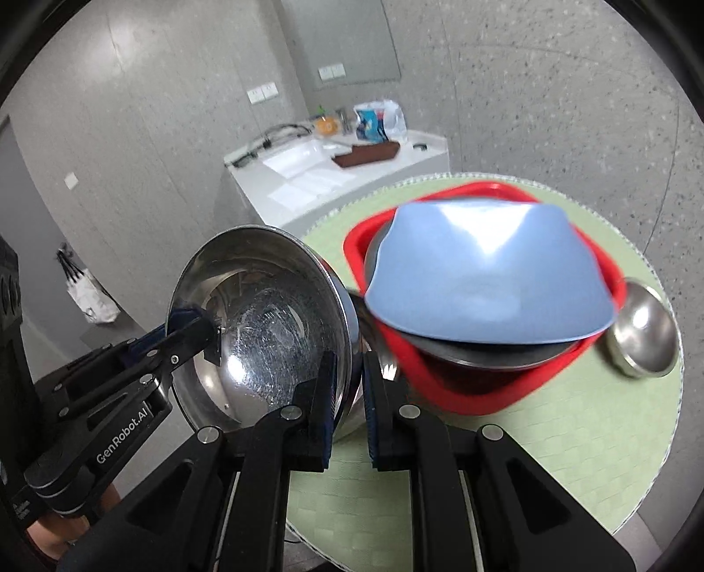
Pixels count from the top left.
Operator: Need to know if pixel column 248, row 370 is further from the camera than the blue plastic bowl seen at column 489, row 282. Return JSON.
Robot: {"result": false}
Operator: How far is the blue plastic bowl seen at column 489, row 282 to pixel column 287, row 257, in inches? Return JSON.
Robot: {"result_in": 7}
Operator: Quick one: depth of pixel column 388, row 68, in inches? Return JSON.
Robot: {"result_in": 27}
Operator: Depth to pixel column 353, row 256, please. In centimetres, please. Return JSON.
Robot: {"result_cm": 24}
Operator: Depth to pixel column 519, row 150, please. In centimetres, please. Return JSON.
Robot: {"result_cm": 51}
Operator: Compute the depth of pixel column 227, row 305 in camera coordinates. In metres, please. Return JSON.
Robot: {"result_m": 0.16}
